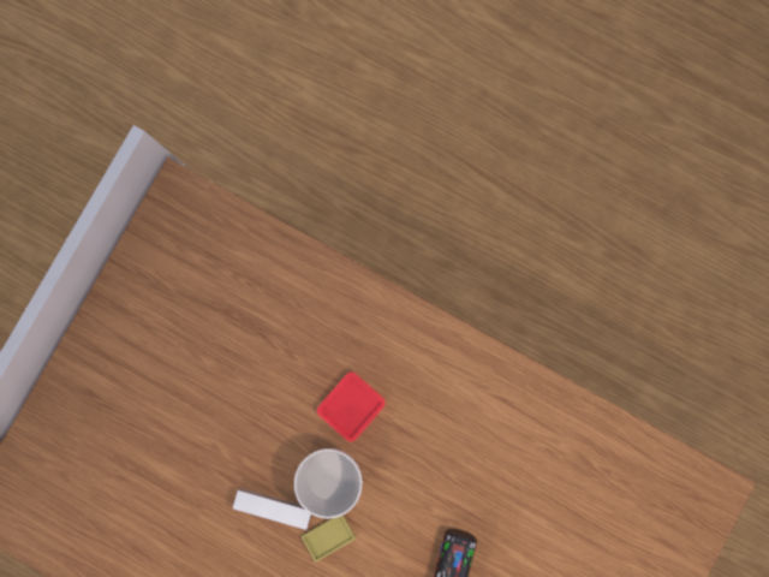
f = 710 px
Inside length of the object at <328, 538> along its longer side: 0.068 meters
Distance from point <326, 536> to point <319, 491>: 0.075 meters
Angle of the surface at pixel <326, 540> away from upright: 90 deg
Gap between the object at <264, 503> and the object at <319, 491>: 0.014 meters
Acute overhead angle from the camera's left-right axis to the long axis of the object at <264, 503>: 16 deg
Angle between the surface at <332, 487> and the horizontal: 0 deg
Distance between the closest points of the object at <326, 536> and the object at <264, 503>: 0.008 meters
